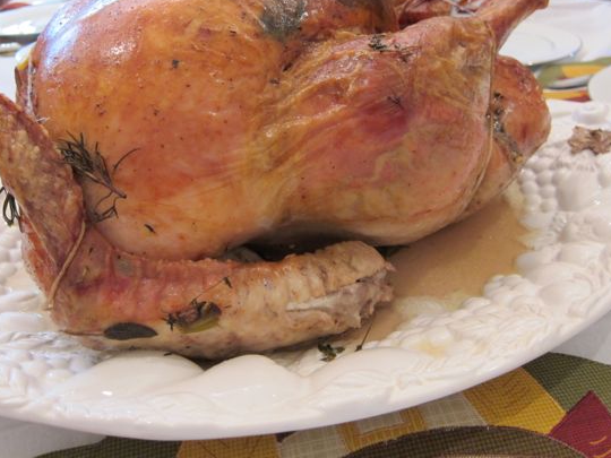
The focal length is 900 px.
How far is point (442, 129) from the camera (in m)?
0.63
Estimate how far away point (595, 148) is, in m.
0.77
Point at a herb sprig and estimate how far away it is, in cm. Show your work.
Pixel: (94, 172)
Edge pixels: (71, 134), (118, 215)
Apparent size = sqrt((118 - 71)^2 + (215 - 134)^2) = 94 px
True size: about 6.0 cm
Distance = focal length * true size / apparent size = 900 * 6.0 / 94 = 57.4 cm
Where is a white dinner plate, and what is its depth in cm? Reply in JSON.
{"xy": [18, 20], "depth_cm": 149.0}
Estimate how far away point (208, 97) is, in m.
0.58
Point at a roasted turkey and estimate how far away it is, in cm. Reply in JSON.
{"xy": [256, 139], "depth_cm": 59.1}
